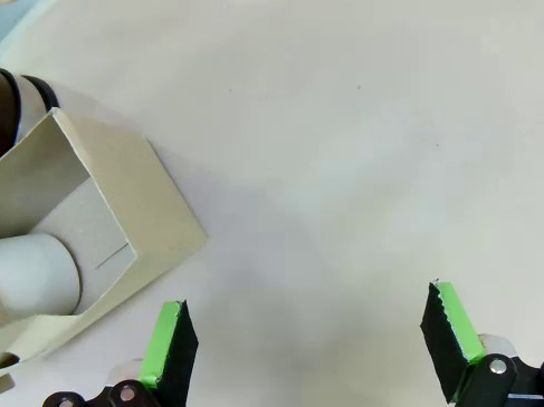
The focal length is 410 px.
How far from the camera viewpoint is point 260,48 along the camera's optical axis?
0.815 feet

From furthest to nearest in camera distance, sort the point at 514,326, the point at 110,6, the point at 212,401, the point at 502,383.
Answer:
the point at 110,6 > the point at 212,401 > the point at 514,326 > the point at 502,383

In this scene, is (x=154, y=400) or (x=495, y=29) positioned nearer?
(x=154, y=400)

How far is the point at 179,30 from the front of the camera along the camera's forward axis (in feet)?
0.852

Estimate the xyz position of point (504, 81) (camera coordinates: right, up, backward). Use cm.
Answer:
(14.7, 7.7, -22.0)

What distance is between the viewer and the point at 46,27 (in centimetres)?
28.3

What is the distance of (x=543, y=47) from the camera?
21.5 centimetres

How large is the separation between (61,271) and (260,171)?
0.498 feet

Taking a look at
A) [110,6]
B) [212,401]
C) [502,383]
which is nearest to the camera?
[502,383]

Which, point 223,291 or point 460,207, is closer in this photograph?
point 460,207

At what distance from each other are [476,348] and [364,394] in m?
0.150

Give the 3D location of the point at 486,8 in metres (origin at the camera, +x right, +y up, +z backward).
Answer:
(0.143, 0.132, -0.223)

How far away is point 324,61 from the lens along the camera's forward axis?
0.790ft

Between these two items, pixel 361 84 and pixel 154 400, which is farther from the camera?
pixel 361 84

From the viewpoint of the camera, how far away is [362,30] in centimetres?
23.8

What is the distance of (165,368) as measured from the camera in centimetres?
10.4

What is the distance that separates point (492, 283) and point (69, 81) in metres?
0.325

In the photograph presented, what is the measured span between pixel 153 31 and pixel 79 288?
0.189 metres

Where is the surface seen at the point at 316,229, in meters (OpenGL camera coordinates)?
(0.026, -0.015, -0.236)

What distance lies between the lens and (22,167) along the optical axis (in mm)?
197

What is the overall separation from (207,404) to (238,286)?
0.085 m

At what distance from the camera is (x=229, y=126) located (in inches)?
9.81

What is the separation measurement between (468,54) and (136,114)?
0.223m
